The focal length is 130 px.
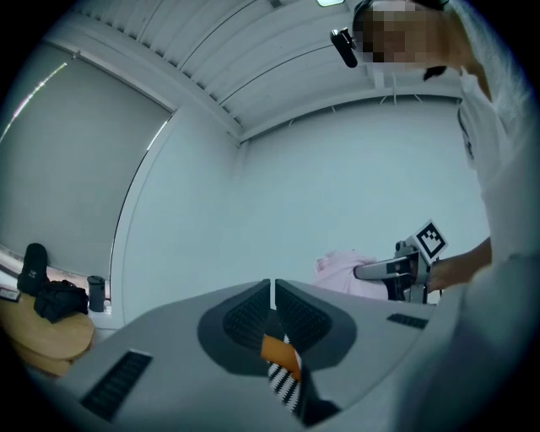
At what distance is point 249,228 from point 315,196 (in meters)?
0.715

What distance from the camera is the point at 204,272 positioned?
3.919 feet

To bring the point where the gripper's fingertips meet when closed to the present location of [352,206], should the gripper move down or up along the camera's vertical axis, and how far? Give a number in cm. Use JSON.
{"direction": "up", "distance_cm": 12.4}

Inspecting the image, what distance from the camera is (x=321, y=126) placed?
3.891 feet

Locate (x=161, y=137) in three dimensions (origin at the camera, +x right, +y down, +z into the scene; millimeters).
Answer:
(-1032, -741, 878)

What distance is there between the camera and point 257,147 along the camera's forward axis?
5.409ft

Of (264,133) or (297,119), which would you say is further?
(264,133)

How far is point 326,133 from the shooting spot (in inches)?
44.80

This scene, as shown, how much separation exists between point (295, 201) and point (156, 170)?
1287mm

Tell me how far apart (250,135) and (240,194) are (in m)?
0.919

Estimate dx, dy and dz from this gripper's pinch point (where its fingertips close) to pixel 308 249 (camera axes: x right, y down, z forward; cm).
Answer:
(28.5, 20.6, 83.0)

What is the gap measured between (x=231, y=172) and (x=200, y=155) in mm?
478

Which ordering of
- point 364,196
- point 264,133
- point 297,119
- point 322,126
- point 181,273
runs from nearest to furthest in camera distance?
1. point 364,196
2. point 181,273
3. point 322,126
4. point 297,119
5. point 264,133

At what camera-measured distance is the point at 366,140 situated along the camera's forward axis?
0.893 metres

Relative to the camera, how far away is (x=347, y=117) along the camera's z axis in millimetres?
1048

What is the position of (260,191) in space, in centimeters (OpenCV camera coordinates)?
(-10.8, -25.9, 136.6)

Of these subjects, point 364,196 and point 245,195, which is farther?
point 245,195

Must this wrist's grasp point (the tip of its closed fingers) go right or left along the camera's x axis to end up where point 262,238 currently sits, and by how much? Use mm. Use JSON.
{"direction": "left", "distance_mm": 77}

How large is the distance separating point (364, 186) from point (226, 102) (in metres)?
1.899

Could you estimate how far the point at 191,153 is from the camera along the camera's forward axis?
116.7 cm

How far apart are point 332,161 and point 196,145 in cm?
142.8

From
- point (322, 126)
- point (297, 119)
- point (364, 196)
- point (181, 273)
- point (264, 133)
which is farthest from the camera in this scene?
point (264, 133)

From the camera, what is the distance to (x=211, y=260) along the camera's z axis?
128.5cm

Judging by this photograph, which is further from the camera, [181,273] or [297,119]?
[297,119]

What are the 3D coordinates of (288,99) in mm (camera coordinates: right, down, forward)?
(234, -1447, 1256)

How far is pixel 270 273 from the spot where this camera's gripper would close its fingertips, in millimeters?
1026

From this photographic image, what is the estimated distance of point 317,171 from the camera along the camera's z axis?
1.079 meters
